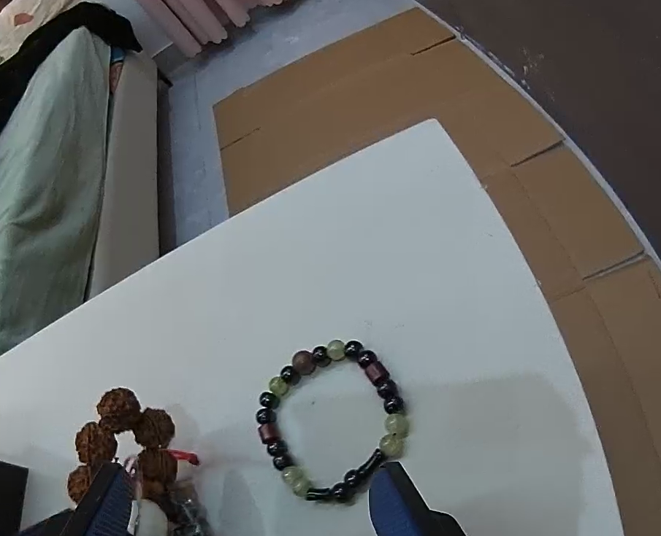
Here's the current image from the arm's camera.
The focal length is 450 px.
depth order point (46, 499) vs point (339, 76) - farther ... point (339, 76)
point (522, 88) z-depth ... 84cm
nearer to lens (point (20, 12) / point (193, 533)) ... point (193, 533)
measured distance point (193, 533) to point (20, 12) ... 178cm
true distance point (46, 499) to point (339, 76) ... 111cm
